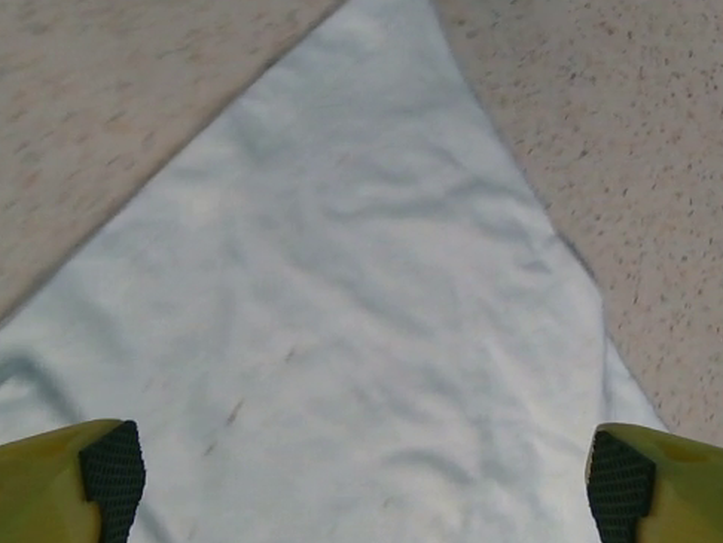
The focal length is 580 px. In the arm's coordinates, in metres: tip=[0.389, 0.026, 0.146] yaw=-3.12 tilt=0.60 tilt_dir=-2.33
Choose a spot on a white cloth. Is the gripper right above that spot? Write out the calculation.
White cloth: at (341, 317)
Spot straight below the gripper: (206, 310)
Error right in the picture ≈ 0.054 m
Error up in the picture ≈ -0.006 m
Picture right, in the arm's axes = (cos(yaw), sin(yaw)) = (cos(-3.12), sin(-3.12)) = (-1.000, -0.022)
Picture up, in the arm's axes = (-sin(yaw), cos(yaw)) = (0.022, -1.000)
Move = error right × picture right + error up × picture up = 0.054 × (-1.000, -0.022) + (-0.006) × (0.022, -1.000) = (-0.054, 0.005) m
Goal = tip + move = (0.389, 0.026) + (-0.054, 0.005) = (0.335, 0.031) m
Length of the move = √((-0.054)² + 0.005²) = 0.054 m
Lined up (within 0.02 m)? 0.054 ≥ 0.02, so no
